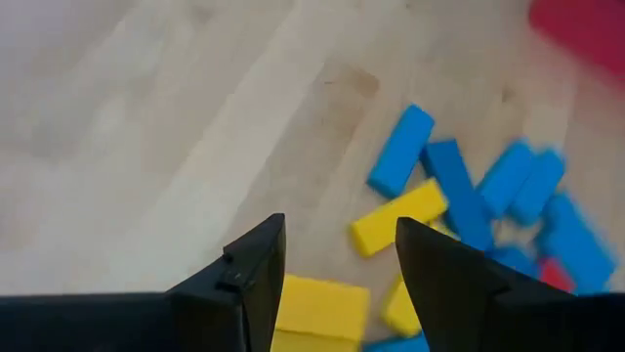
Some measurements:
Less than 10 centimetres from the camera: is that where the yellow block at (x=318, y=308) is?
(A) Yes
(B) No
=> (B) No
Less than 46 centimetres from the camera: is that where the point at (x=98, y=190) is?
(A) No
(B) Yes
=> (B) Yes
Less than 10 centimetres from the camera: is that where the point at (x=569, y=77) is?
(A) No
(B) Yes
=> (A) No
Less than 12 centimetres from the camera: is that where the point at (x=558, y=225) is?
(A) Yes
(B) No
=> (B) No
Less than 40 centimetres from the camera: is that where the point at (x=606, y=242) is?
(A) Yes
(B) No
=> (A) Yes
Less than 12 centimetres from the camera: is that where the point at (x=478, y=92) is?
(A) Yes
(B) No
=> (B) No
